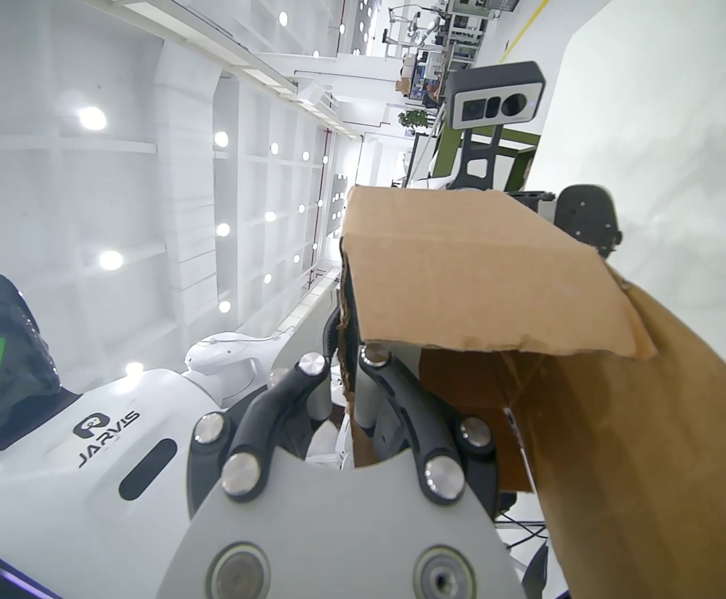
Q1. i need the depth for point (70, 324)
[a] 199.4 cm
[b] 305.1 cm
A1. [b] 305.1 cm

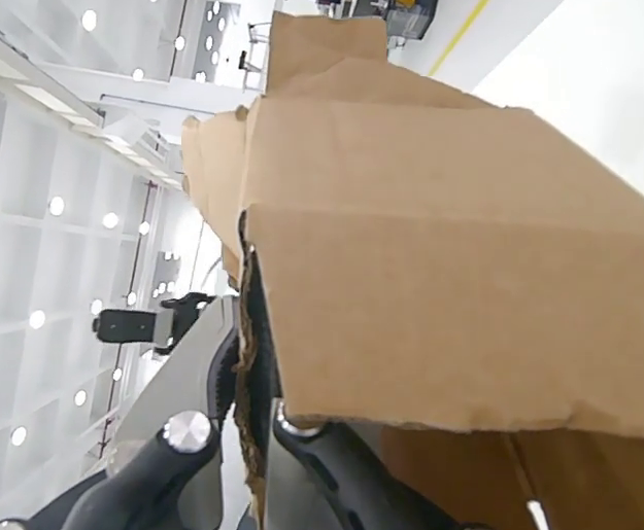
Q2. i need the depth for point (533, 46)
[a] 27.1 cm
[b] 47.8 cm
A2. [b] 47.8 cm

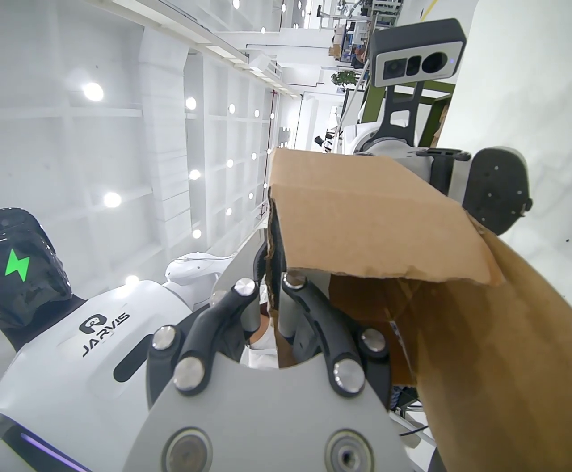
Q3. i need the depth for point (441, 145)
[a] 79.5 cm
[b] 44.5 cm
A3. [b] 44.5 cm

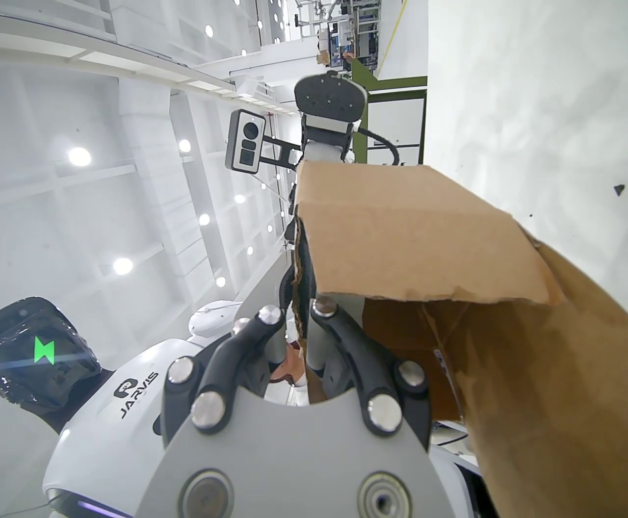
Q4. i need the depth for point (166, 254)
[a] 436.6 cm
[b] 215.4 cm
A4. [a] 436.6 cm

